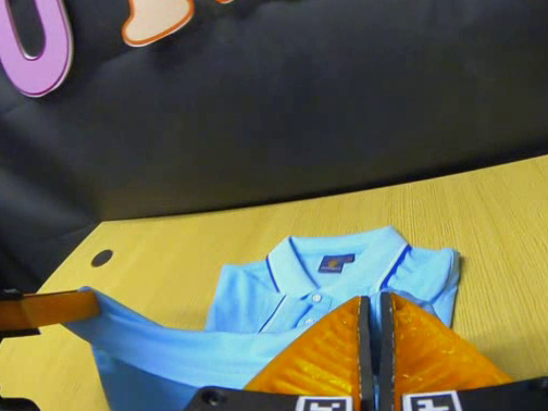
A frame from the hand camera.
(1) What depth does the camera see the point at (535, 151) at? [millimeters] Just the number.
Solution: 399
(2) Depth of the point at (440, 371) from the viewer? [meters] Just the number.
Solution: 0.083
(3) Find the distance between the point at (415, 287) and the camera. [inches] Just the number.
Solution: 11.7
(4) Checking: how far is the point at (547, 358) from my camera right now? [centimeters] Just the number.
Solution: 18.5
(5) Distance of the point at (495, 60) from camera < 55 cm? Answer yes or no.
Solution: yes
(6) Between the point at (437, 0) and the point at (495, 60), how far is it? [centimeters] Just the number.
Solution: 11.7
